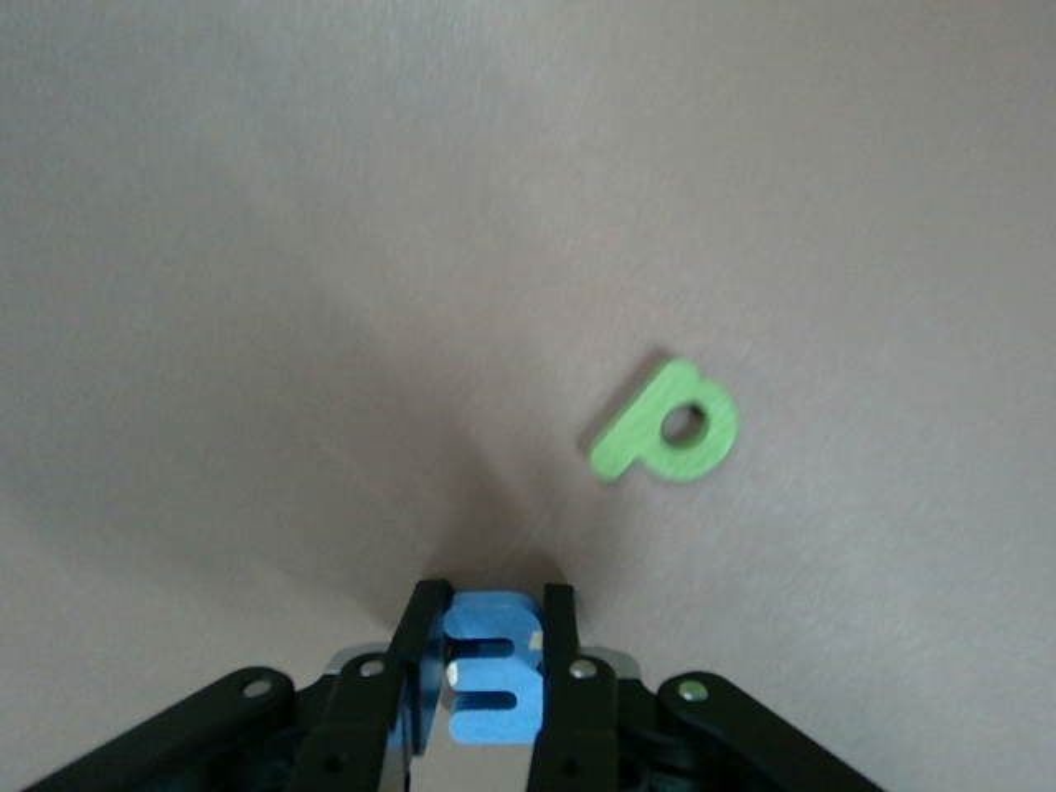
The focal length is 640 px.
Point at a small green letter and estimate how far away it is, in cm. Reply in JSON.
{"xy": [677, 386], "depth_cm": 14.3}
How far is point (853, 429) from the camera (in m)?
0.151
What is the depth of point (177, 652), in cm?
15.6
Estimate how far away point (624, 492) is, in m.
0.152
